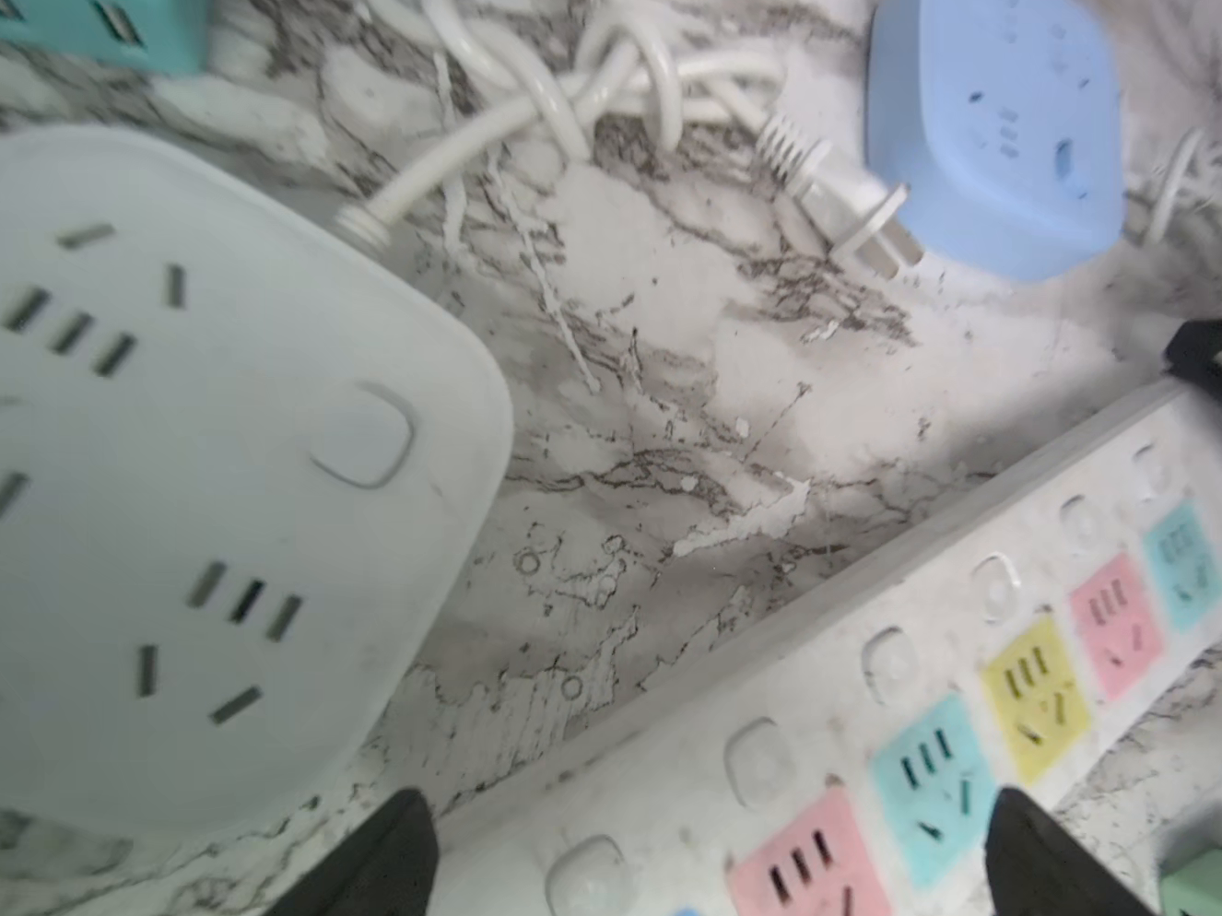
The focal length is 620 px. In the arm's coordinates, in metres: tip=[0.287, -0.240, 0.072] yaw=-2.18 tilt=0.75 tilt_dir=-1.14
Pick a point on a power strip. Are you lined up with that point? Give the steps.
Power strip: at (736, 851)
Going straight down, the gripper lands at: (641, 771)
Gap right in the image ~ 0.020 m
Gap up in the image ~ -0.016 m
Image right, in the arm's axes = (cos(yaw), sin(yaw)) = (cos(-2.18), sin(-2.18)) = (-0.572, -0.820)
Image up, in the arm's axes = (-sin(yaw), cos(yaw)) = (0.820, -0.572)
Move = gap right * image right + gap up * image up = 0.020 * (-0.572, -0.820) + (-0.016) * (0.820, -0.572) = (-0.025, -0.007) m
New position = tip + move = (0.287, -0.240) + (-0.025, -0.007) = (0.262, -0.247) m
Distance to move = sqrt((-0.025)**2 + (-0.007)**2) = 0.026 m
Lined up (within 0.02 m)? 0.026 >= 0.02, so no
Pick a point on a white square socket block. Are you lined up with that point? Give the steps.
White square socket block: at (153, 444)
Going straight down, the gripper lands at: (641, 771)
Gap right in the image ~ -0.080 m
Gap up in the image ~ 0.054 m
Image right, in the arm's axes = (cos(yaw), sin(yaw)) = (cos(-2.18), sin(-2.18)) = (-0.572, -0.820)
Image up, in the arm's axes = (-sin(yaw), cos(yaw)) = (0.820, -0.572)
Move = gap right * image right + gap up * image up = -0.080 * (-0.572, -0.820) + 0.054 * (0.820, -0.572) = (0.090, 0.035) m
New position = tip + move = (0.287, -0.240) + (0.090, 0.035) = (0.377, -0.205) m
Distance to move = sqrt(0.090**2 + 0.035**2) = 0.097 m
Lined up (within 0.02 m)? 0.097 >= 0.02, so no
